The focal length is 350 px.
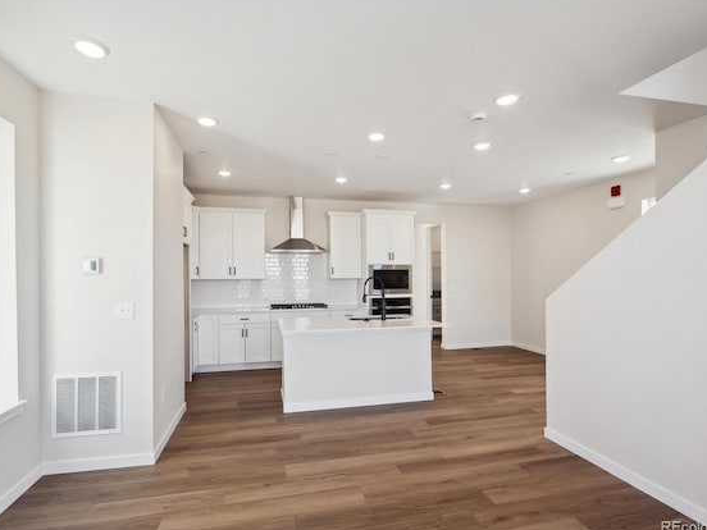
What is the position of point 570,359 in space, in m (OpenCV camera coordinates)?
(1.68, 0.73, 2.84)

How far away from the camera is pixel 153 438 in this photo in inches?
97.9

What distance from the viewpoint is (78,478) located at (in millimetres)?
2283

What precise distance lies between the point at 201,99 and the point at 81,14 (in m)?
0.88

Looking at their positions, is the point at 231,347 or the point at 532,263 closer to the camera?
the point at 231,347

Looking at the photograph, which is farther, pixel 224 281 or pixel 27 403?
pixel 224 281

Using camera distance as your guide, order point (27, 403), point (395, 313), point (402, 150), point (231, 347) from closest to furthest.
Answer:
point (27, 403) → point (402, 150) → point (231, 347) → point (395, 313)

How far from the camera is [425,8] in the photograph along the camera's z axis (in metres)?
1.66

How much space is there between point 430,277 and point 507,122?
4.81m

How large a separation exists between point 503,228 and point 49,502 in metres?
7.08

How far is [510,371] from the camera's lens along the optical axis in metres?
5.04

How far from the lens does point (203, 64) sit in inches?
80.3

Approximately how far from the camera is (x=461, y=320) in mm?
6624

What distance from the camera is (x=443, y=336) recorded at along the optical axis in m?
6.56

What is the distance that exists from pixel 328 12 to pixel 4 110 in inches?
78.6

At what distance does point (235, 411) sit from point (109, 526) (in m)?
1.67

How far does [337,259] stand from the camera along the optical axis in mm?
5712

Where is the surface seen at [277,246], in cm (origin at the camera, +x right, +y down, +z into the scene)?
(-119, -29, 541)

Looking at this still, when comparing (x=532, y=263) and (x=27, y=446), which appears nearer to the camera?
(x=27, y=446)

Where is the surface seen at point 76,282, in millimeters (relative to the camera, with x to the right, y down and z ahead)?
(-1926, 119, 2339)

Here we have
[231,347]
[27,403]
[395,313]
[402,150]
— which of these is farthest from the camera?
[395,313]

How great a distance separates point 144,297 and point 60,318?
55cm

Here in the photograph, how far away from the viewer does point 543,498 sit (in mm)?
2239
